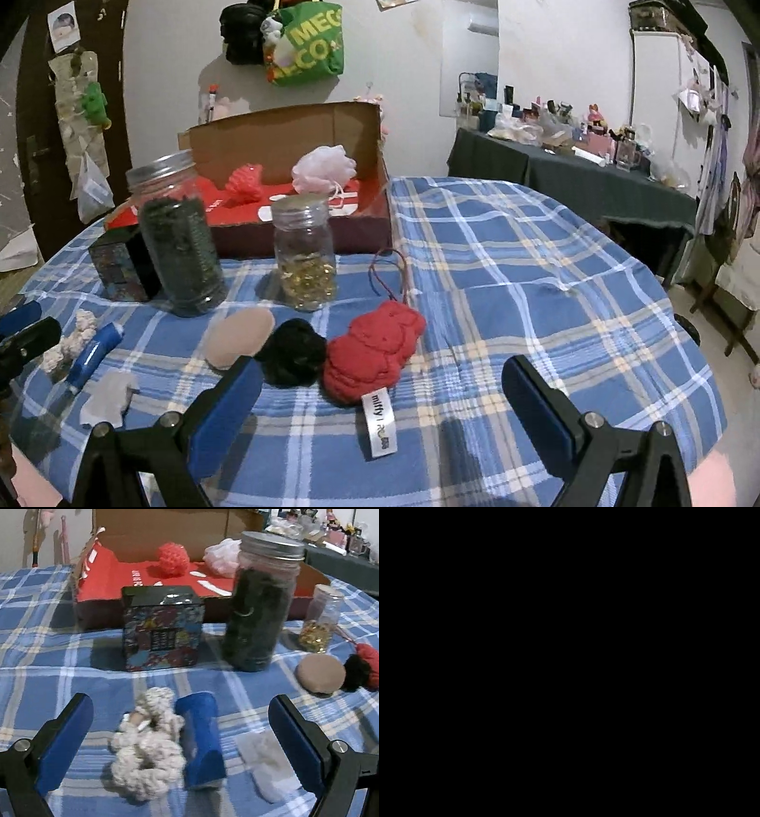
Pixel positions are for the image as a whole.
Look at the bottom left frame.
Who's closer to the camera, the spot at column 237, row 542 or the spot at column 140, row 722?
The spot at column 140, row 722
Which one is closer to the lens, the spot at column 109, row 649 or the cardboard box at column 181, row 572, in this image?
The spot at column 109, row 649
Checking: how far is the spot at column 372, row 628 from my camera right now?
Around 345 mm
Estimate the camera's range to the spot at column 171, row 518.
Around 405 mm
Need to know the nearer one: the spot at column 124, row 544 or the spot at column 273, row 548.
The spot at column 273, row 548
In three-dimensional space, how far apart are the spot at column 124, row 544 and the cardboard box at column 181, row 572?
Around 143 mm
